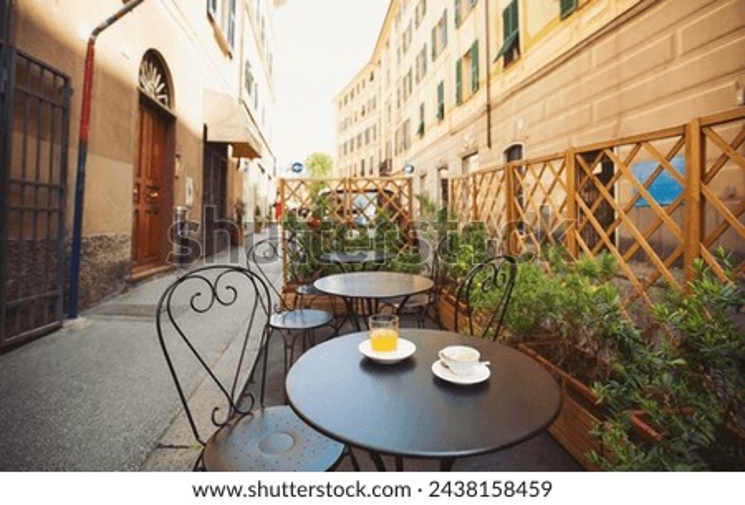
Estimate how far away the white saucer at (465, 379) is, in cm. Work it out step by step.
Edges: (431, 371), (490, 374)
Real size ~ 18.0 cm
Size in the image = sqrt((490 - 431)**2 + (374 - 371)**2) = 59 px
Focal length ~ 380 px
Depth = focal length * real size / size in the image = 380 * 18.0 / 59 = 115.9 cm
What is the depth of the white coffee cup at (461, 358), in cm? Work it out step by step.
Edges: (439, 358), (480, 358)
Real size ~ 12.7 cm
Size in the image = 480 - 439 = 41 px
Depth = focal length * real size / size in the image = 380 * 12.7 / 41 = 117.7 cm
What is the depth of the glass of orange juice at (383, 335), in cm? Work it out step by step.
Edges: (383, 314), (383, 352)
Real size ~ 13.5 cm
Size in the image = 352 - 314 = 38 px
Depth = focal length * real size / size in the image = 380 * 13.5 / 38 = 135.0 cm
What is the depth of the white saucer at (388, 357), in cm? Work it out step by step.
Edges: (358, 350), (416, 348)
Real size ~ 20.2 cm
Size in the image = sqrt((416 - 358)**2 + (350 - 348)**2) = 58 px
Depth = focal length * real size / size in the image = 380 * 20.2 / 58 = 132.3 cm
